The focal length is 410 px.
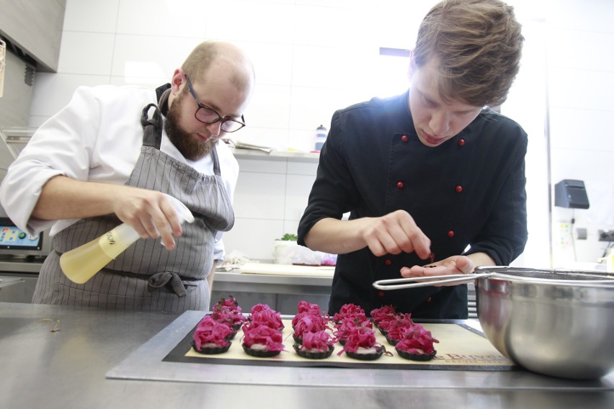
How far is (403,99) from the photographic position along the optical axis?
127 cm

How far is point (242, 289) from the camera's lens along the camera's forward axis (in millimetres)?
2248

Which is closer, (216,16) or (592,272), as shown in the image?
(592,272)

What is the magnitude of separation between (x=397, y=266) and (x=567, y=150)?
281cm

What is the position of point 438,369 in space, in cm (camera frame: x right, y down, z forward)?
(25, 31, 77)

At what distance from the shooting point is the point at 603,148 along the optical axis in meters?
3.27

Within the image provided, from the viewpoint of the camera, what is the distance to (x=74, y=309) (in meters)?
1.10

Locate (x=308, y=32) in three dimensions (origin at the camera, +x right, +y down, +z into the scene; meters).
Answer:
(0.01, -1.38, 3.23)

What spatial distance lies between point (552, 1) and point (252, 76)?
10.6ft

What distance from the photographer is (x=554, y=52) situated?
11.1 feet

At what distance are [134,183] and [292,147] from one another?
188cm

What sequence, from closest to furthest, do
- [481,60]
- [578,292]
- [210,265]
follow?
1. [578,292]
2. [481,60]
3. [210,265]

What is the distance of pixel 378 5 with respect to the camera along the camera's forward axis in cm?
327

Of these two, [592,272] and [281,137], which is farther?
[281,137]

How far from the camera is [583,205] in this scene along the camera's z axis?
3109 millimetres

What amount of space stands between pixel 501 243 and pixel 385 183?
0.39 meters

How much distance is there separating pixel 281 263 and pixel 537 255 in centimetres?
211

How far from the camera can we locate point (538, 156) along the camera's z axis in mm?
3361

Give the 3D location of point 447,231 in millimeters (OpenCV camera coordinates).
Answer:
(429, 83, 1241)

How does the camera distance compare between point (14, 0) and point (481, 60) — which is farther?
point (14, 0)

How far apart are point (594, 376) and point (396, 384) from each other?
1.20 ft

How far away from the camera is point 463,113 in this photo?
3.25 ft

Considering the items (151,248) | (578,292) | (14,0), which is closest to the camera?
(578,292)
